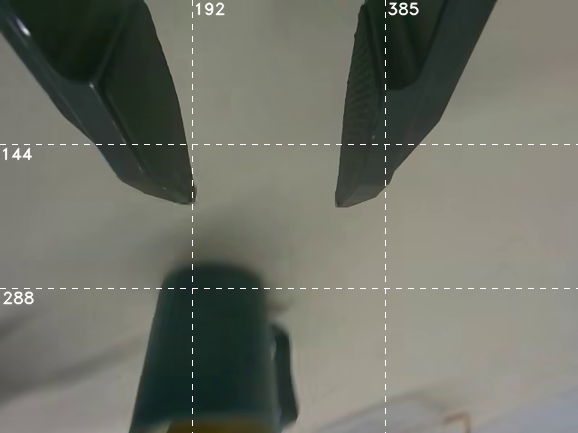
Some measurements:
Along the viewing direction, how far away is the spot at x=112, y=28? about 6.3 centimeters
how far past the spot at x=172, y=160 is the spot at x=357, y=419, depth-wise about 34.0 centimeters
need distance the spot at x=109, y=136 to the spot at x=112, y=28 about 1.9 centimeters
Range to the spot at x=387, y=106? about 6.0 centimeters
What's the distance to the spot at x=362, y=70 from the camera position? about 6.8 centimeters
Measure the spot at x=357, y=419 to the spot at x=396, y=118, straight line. about 45.4 centimeters
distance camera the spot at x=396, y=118 about 6.3 centimeters
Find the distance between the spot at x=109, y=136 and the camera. about 6.5 centimeters
